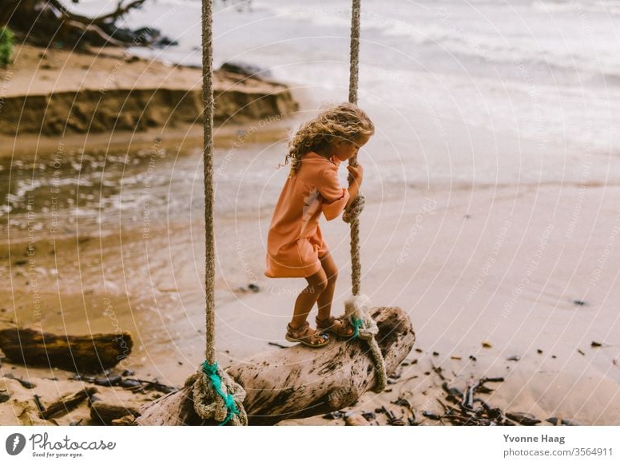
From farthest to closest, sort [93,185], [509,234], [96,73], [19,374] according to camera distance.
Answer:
[96,73] > [93,185] > [509,234] > [19,374]

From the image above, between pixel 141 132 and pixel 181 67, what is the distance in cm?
137

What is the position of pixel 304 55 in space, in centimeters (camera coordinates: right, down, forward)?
(-8, -229, 841)

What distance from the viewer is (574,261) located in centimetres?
334

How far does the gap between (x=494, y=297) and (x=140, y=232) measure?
2.02 metres

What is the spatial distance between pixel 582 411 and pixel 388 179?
268 centimetres

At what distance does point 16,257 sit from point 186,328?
1.18m

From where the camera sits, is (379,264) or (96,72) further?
(96,72)

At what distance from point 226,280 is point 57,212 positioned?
142cm

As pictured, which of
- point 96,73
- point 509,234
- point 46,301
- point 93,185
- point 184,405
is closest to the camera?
point 184,405

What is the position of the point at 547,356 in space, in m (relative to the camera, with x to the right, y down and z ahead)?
(0.94, 0.49, 2.56)

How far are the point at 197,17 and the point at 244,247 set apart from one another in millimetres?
6439

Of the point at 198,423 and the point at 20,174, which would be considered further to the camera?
the point at 20,174

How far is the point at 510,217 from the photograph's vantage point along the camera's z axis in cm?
401

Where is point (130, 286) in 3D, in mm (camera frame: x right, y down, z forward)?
(-871, 262, 3159)

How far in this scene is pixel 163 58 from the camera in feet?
23.6

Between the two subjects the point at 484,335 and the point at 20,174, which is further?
the point at 20,174

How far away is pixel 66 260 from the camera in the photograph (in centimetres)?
340

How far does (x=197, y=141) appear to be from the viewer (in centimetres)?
575

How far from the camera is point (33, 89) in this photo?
538 cm

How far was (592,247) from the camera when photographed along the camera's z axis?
351 centimetres

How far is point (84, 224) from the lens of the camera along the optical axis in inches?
152

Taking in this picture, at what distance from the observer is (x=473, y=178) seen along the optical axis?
4787 millimetres
